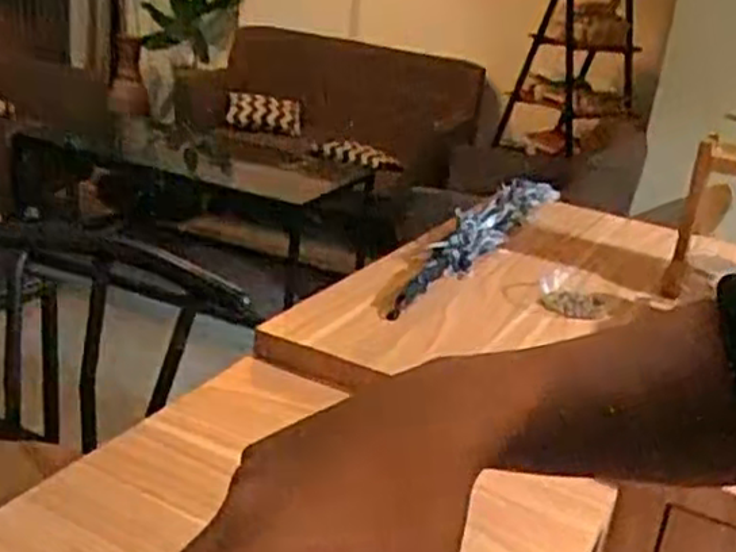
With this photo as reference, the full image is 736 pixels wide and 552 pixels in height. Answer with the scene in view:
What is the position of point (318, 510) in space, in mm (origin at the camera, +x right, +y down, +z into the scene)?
(-19, 92, 347)

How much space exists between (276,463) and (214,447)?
1.397 feet

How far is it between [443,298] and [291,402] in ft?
0.877

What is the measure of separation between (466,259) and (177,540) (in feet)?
2.006

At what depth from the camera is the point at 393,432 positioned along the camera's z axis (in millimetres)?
368

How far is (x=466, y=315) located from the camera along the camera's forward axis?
102.8 cm

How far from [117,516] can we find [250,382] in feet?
0.784

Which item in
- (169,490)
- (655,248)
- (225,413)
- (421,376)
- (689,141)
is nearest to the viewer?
(421,376)

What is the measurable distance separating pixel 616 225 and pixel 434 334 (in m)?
0.600

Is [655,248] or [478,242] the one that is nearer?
[478,242]

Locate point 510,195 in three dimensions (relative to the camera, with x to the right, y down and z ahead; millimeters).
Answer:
(222, -125, 1363)

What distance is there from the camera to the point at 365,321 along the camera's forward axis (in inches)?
38.66

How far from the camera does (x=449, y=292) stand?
1.072 meters

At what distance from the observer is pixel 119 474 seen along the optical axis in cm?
72.0

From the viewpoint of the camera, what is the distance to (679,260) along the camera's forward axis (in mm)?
1167

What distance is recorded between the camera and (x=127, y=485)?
0.709m

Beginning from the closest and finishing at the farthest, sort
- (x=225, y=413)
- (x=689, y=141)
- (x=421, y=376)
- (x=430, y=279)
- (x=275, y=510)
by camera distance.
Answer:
(x=275, y=510) → (x=421, y=376) → (x=225, y=413) → (x=430, y=279) → (x=689, y=141)

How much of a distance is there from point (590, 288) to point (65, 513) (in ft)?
2.342

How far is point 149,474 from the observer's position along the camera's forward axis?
0.727 meters

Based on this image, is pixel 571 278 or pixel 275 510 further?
pixel 571 278

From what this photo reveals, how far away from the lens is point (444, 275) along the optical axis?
3.646 ft

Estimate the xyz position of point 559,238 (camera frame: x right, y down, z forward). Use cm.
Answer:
(29.2, -5.7, 133.6)

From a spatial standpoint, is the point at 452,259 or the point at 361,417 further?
the point at 452,259
